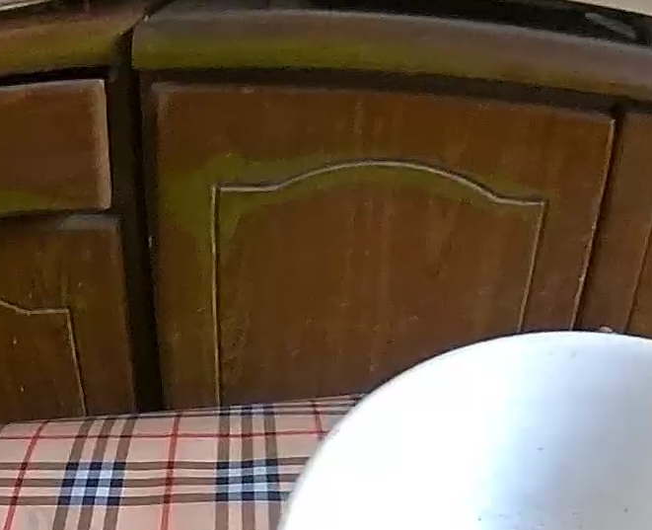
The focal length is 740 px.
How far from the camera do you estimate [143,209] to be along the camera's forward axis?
60.3 centimetres

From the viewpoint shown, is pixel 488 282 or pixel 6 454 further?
pixel 488 282

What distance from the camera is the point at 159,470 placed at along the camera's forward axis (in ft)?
1.483

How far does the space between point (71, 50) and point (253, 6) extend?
0.527 ft

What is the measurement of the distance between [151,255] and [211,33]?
19.7 cm

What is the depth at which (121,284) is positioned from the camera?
613 millimetres

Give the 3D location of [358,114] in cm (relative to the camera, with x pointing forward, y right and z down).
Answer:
(55.5, 2.4, -11.5)

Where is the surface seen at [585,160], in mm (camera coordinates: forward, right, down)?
(577, 210, -91)

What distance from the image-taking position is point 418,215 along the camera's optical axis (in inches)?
23.30

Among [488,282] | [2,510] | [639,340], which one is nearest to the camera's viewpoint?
[639,340]

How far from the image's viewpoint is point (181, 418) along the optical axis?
1.672 feet

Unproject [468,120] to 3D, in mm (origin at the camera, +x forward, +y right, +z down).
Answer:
(561, 109, -114)

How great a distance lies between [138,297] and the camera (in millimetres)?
632

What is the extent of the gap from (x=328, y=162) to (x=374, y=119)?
0.158 feet

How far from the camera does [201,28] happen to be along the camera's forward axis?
0.524 metres

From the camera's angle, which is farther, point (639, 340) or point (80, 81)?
point (80, 81)

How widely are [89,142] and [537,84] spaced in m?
0.342

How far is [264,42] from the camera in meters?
0.526

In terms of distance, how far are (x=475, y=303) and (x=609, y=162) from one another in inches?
6.62

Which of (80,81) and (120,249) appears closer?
(80,81)

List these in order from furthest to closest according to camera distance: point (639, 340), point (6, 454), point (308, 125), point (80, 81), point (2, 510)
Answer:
point (308, 125) → point (80, 81) → point (6, 454) → point (2, 510) → point (639, 340)

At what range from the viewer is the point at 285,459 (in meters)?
0.466

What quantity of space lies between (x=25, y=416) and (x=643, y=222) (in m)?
0.598
